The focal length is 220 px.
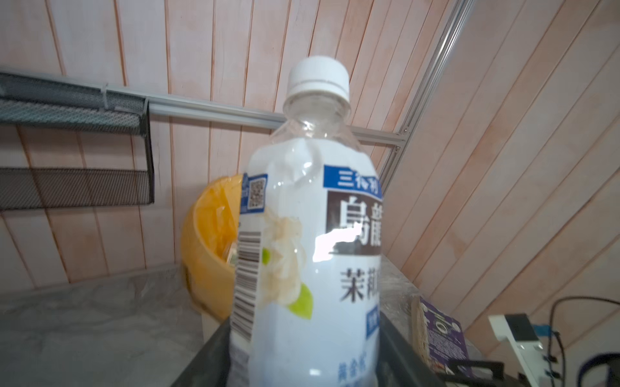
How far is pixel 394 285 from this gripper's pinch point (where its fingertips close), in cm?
70.2

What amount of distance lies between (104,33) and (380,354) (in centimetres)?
52.0

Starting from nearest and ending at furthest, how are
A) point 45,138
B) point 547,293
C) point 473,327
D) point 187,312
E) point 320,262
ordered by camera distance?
point 320,262 → point 45,138 → point 187,312 → point 547,293 → point 473,327

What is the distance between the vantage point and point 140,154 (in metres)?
0.439

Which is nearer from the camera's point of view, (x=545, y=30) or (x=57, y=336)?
(x=57, y=336)

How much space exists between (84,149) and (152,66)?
0.611ft

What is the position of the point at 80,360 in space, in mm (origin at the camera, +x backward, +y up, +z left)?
(-364, -253, 377)

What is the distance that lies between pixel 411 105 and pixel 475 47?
0.196 metres

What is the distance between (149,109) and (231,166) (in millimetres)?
202

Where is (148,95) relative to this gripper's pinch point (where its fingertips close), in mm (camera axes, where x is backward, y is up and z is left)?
(-275, 217, 263)

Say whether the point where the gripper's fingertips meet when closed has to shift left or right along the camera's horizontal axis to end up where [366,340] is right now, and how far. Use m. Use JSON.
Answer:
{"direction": "right", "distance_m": 0.021}

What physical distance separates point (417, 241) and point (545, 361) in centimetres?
50.9

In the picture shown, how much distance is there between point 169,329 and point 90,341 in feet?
0.406

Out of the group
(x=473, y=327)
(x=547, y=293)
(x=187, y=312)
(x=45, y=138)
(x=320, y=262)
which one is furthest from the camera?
(x=473, y=327)

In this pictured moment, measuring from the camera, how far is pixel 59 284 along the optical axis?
470 millimetres

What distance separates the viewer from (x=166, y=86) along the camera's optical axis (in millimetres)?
409

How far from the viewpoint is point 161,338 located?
0.420 meters

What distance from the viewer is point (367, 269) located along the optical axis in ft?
0.238

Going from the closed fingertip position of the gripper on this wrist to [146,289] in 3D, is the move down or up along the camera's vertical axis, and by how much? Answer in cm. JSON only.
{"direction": "down", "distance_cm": 13.8}

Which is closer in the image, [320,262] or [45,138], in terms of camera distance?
[320,262]

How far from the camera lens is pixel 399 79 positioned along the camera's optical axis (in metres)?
0.654

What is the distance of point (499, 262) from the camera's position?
23.16 inches

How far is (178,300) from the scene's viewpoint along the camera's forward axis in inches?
19.21

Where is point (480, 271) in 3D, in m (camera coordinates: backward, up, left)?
(-0.626, -0.193, -0.511)

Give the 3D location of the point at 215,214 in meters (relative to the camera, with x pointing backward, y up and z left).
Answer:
(-0.357, -0.023, 0.145)

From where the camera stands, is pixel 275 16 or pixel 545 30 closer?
pixel 275 16

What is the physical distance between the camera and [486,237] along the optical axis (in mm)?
610
